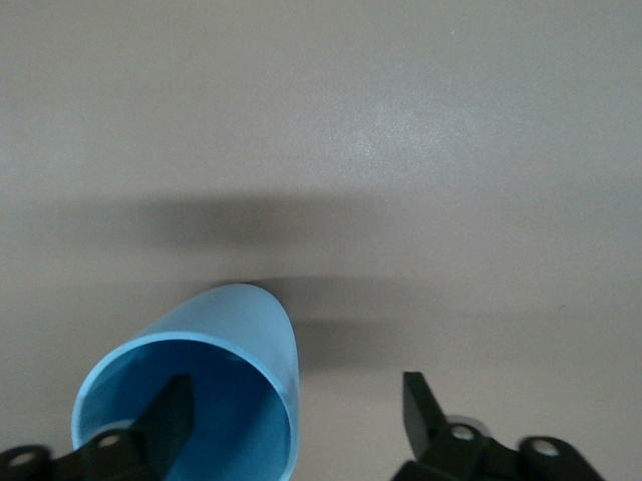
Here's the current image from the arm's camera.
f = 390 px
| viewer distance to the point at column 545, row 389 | 23cm |
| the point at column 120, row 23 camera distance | 20cm |
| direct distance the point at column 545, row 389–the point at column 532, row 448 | 16cm |
